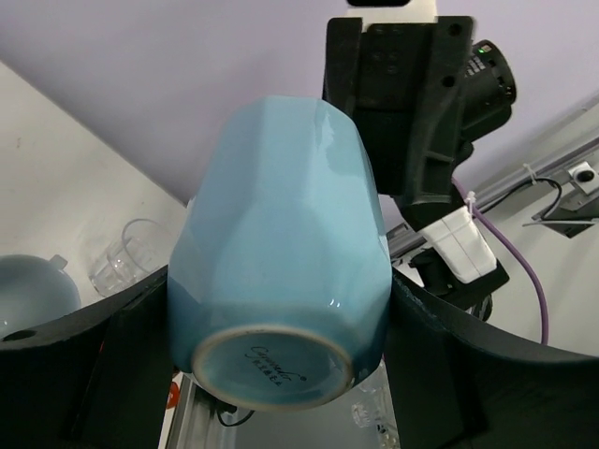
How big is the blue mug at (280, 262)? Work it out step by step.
Actual span ≈ 12.4 cm
Endpoints: (271, 411), (290, 97)
Span in pixels = √((290 − 271)² + (411 − 97)²) = 315 px
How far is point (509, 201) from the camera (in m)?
0.770
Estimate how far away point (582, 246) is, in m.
0.893
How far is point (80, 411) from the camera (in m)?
0.073
